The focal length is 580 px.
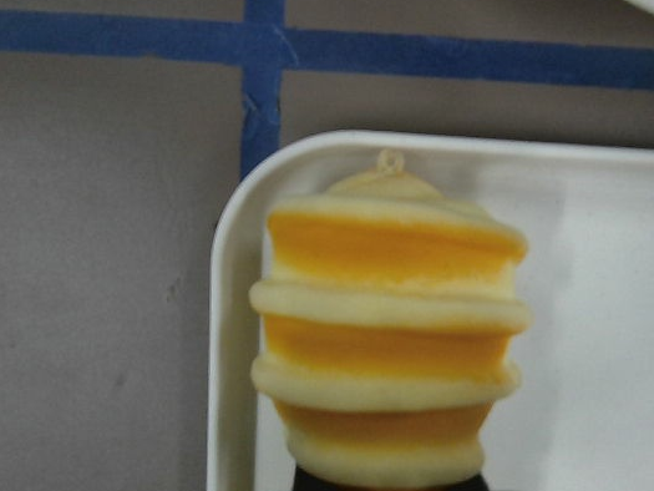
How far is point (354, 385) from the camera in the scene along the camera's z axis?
4.46 inches

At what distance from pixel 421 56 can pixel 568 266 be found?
66 mm

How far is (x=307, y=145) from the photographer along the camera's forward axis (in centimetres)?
13.7

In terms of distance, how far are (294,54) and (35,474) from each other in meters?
0.140

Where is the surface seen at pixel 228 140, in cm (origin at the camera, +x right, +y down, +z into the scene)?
(-2.5, -2.7, 15.1)

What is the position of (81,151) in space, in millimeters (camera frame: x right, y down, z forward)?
(-64, -24, 153)

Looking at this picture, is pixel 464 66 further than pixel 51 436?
No

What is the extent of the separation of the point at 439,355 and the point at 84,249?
99 mm

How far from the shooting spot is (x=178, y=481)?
16.7 centimetres

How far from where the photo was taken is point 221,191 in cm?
15.3

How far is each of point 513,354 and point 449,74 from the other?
0.249 feet

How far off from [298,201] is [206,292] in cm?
5.1

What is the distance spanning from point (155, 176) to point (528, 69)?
0.099 metres

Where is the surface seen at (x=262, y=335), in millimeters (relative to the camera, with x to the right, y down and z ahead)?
(-17, 24, 155)

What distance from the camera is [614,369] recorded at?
15.5 centimetres

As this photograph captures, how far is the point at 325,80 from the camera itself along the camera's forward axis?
5.81 inches

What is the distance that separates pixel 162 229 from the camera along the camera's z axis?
0.510 feet

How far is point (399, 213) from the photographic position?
113 mm

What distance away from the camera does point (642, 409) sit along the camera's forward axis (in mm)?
156
